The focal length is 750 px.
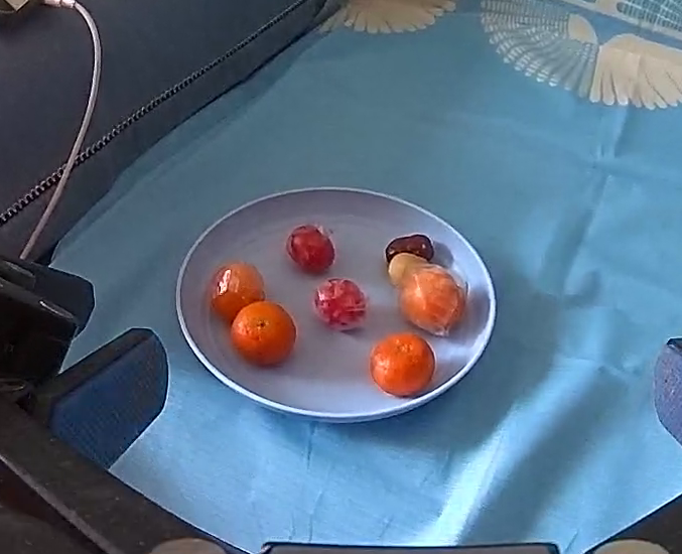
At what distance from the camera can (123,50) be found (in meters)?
0.536

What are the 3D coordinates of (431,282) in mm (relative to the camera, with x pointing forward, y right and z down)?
(461, 55, 4)

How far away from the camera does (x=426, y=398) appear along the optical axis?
41.2 cm

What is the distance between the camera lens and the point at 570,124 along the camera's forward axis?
2.131ft

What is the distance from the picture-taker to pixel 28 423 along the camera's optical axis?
86mm

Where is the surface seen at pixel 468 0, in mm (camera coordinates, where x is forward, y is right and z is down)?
(789, 140, -305)

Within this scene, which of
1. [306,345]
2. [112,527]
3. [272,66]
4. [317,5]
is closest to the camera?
[112,527]

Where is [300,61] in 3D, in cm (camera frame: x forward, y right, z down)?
(69.5, -4.0, -20.2)

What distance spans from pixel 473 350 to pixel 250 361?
0.132 m

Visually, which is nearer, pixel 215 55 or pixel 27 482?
pixel 27 482

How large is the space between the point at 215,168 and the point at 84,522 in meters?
0.519

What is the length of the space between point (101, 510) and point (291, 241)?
0.435 metres

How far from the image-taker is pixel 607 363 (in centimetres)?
45.4

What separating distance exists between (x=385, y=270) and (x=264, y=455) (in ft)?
0.525

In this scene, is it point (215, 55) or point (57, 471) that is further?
point (215, 55)

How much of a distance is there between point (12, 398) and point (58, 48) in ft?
1.460

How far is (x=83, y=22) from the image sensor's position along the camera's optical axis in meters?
0.489

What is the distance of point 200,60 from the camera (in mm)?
625

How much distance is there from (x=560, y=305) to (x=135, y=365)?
0.414m

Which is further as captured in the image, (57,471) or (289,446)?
(289,446)

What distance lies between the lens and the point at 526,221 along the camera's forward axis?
560 mm

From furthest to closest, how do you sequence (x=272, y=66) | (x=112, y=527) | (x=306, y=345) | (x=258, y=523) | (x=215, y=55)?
(x=272, y=66), (x=215, y=55), (x=306, y=345), (x=258, y=523), (x=112, y=527)

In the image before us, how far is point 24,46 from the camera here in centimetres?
45.8
